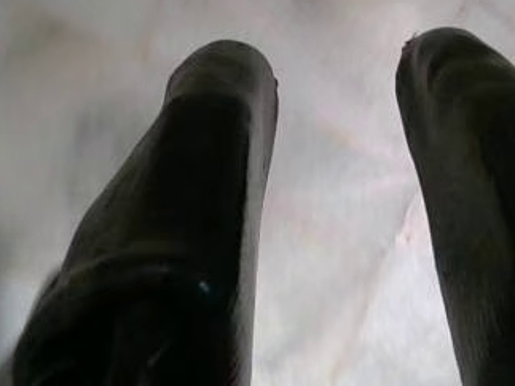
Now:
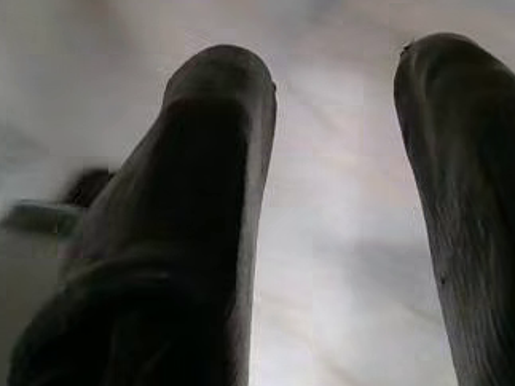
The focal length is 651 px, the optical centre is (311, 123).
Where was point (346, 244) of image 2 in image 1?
out of view
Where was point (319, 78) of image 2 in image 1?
out of view
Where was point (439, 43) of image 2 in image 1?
on the gripper
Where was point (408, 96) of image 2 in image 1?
on the gripper
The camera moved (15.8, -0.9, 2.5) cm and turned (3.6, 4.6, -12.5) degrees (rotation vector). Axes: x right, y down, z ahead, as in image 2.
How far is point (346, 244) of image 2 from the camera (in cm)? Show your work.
In image 1: out of view, so can't triangulate
Estimated depth ≈ 64.1 cm
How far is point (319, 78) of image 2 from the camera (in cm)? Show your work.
In image 1: out of view, so can't triangulate
Estimated depth ≈ 64.7 cm
